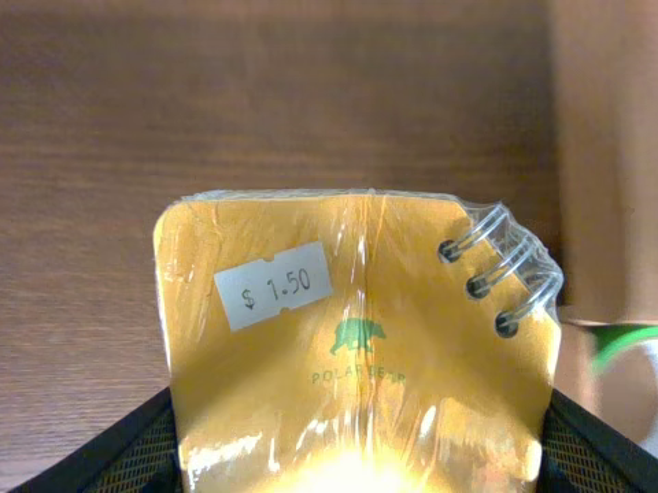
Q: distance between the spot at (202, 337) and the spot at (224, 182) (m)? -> My estimate is 0.185 m.
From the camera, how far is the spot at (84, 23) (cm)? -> It's 26.2 cm away.
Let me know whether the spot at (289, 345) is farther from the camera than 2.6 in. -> Yes
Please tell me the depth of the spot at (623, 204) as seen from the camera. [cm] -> Close to 15.2 cm.
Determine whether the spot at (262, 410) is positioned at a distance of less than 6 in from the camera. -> Yes
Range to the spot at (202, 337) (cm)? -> 8.2 cm or so.
